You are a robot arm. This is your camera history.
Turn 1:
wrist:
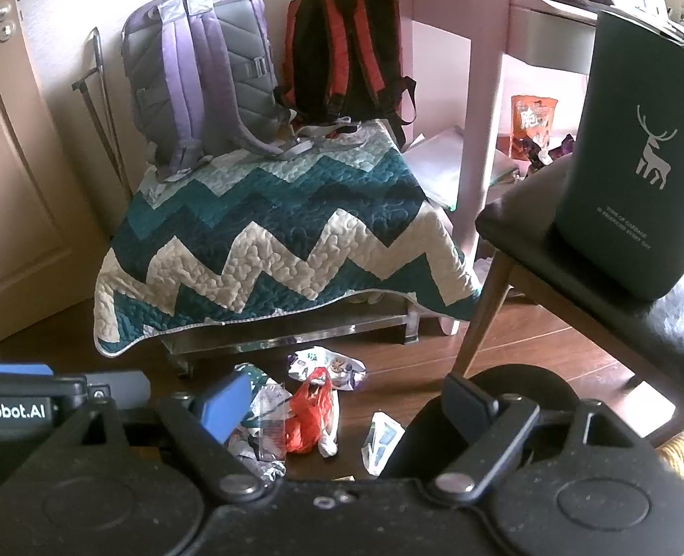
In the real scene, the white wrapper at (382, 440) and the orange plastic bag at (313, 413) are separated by 14.3 cm, point to point.
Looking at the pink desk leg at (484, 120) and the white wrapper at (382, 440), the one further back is the white wrapper.
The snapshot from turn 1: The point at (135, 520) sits 4.1 cm from the camera.
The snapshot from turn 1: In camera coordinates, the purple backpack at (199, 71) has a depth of 56.9 cm.
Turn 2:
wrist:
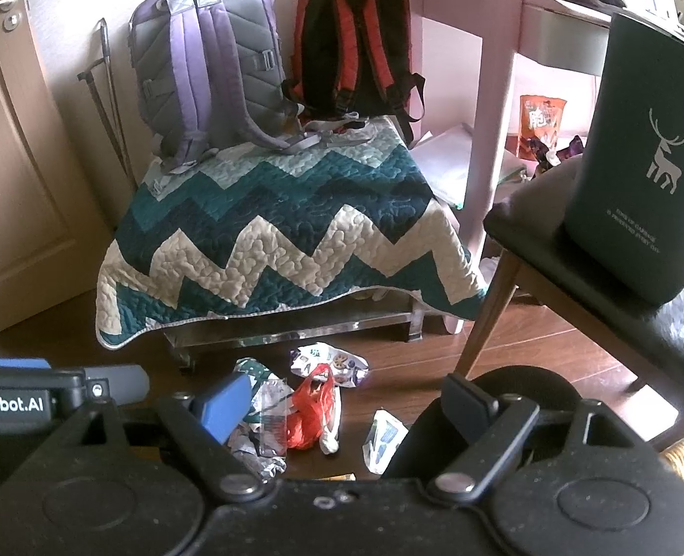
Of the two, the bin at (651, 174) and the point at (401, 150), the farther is the point at (401, 150).
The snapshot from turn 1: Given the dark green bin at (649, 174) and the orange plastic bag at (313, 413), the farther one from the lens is the orange plastic bag.
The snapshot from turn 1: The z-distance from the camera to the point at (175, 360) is 75.6 cm.
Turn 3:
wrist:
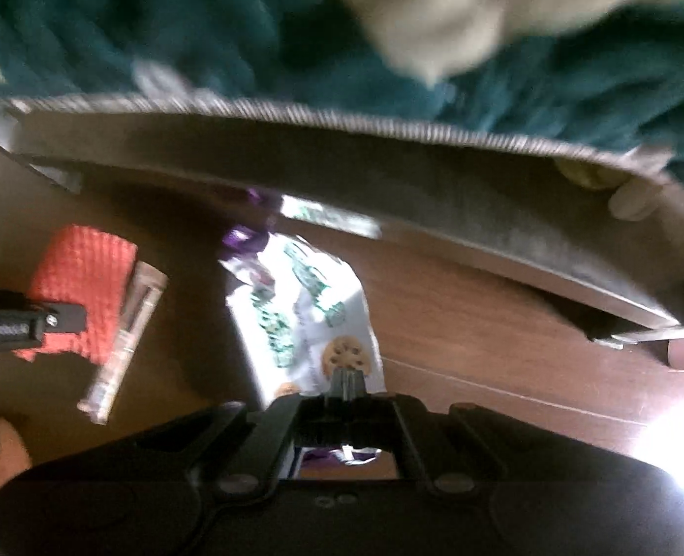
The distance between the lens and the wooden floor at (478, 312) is 24.8 cm.
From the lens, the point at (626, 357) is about 22.4 cm away.
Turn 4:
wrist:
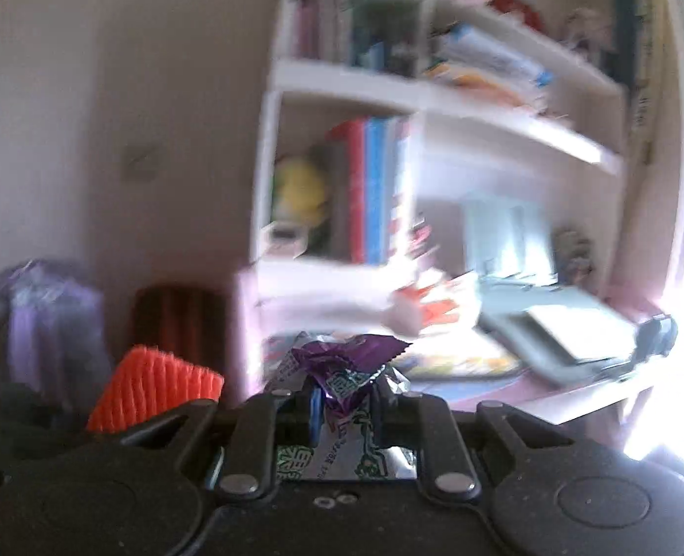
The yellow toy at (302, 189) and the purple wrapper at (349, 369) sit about 60.7 cm from each other.
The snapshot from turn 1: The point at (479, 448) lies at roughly 6.5 cm from the camera.
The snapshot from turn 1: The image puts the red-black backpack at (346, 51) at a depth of 69.1 cm.
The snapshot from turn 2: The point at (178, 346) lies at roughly 73.9 cm from the camera.
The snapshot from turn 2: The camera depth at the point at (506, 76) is 40.1 cm.
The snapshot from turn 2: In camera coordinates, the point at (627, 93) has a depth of 23.1 cm.
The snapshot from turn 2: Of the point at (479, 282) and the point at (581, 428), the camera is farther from the point at (479, 282).
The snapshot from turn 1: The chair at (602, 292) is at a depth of 35.0 cm.
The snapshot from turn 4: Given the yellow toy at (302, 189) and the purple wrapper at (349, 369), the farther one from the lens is the yellow toy.
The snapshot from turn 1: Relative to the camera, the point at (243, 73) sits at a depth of 63.2 cm.
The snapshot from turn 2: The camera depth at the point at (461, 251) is 58.4 cm.
